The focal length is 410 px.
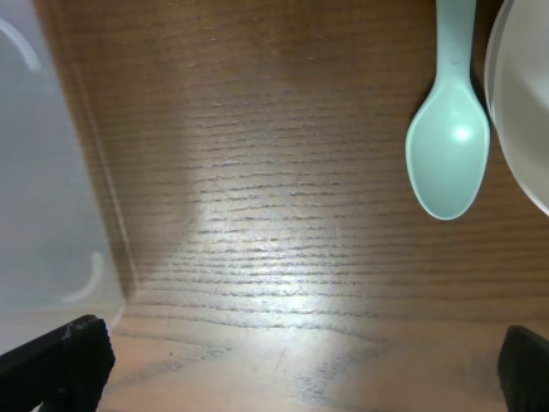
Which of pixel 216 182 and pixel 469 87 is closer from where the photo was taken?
pixel 469 87

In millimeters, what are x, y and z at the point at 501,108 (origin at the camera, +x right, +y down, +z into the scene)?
(92, -39, 158)

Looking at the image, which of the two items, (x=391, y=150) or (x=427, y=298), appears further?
(x=427, y=298)

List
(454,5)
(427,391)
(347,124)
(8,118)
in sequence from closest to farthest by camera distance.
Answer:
1. (454,5)
2. (347,124)
3. (8,118)
4. (427,391)

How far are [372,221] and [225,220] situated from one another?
0.230 feet

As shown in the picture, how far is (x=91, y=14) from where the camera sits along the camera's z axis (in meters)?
0.171

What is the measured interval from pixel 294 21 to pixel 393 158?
0.070 m

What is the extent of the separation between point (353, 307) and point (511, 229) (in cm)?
8.4

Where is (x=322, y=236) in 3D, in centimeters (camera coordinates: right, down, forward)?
(2.3, 1.5, 19.5)

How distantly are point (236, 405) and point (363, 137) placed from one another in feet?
0.576

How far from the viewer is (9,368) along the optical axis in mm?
72

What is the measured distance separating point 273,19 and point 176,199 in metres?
0.092

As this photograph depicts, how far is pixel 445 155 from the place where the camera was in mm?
162

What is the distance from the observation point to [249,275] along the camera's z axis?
20.9cm

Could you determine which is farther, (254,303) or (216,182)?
(254,303)

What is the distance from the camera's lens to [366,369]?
22.1 cm

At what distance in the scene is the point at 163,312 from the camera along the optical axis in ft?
0.738

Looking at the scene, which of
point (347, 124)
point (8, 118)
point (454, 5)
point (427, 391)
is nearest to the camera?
point (454, 5)

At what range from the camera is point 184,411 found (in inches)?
9.94

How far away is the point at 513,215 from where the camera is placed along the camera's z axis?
0.177 m

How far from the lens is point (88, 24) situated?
0.567ft

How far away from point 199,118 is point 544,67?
0.143 meters

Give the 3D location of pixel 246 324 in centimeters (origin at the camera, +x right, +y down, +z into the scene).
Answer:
(-1.4, 6.4, 22.1)
